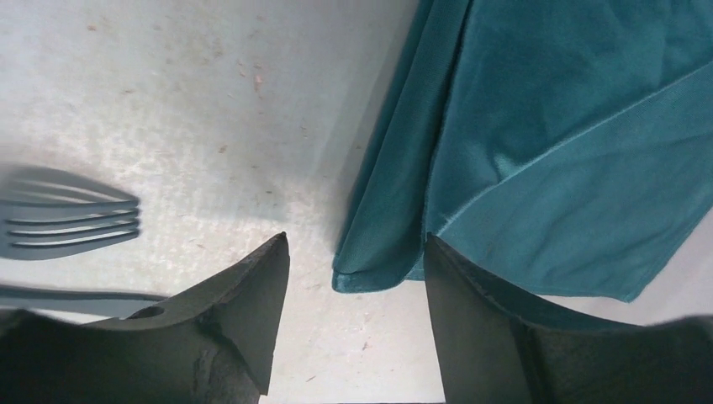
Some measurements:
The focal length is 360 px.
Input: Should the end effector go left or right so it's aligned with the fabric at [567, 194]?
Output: right
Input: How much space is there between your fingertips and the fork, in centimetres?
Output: 10.6
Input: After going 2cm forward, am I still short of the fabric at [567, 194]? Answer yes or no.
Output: yes
